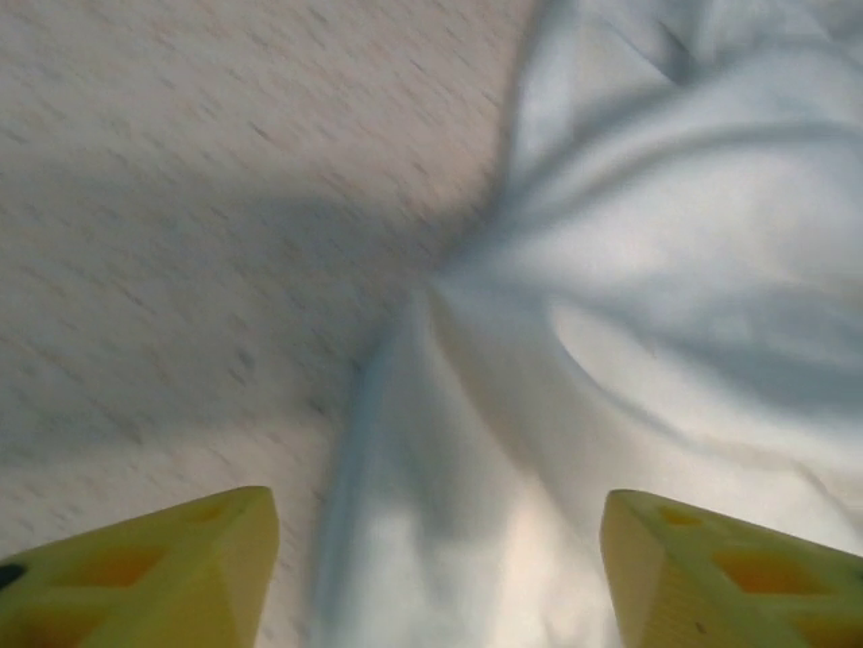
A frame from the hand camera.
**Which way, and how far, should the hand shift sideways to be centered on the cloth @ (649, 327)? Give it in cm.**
6.9 cm right

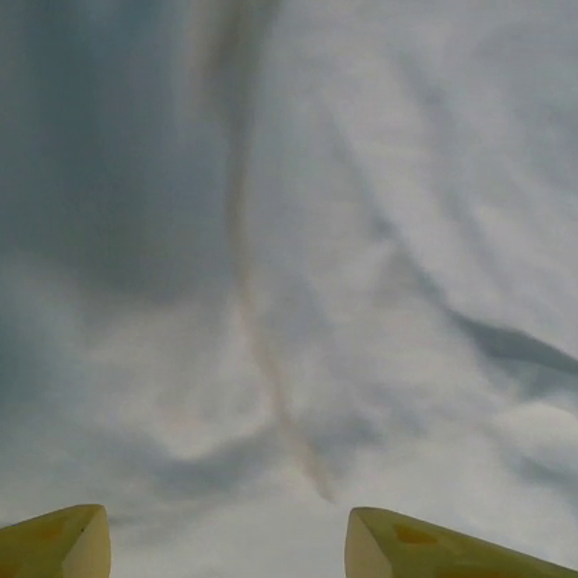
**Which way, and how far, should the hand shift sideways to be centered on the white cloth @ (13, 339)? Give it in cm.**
4.7 cm left

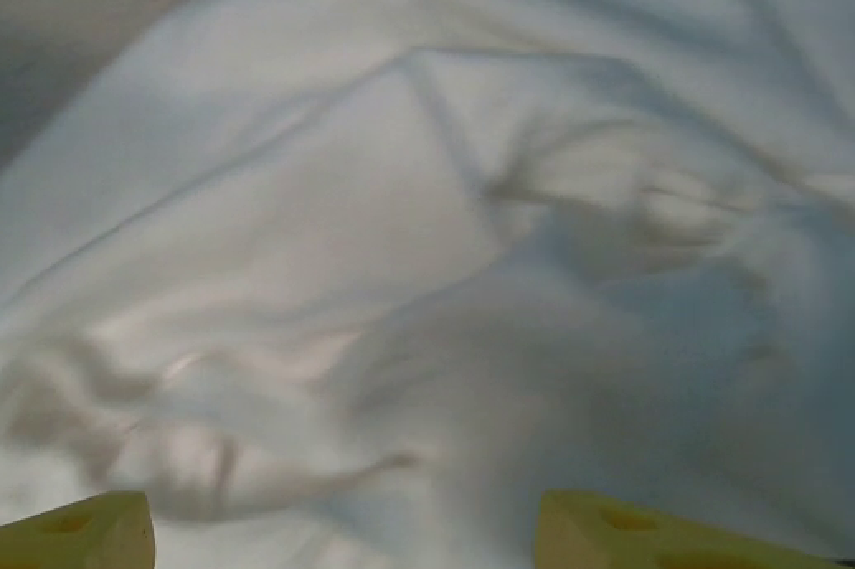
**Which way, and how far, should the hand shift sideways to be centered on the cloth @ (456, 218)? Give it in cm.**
3.4 cm right

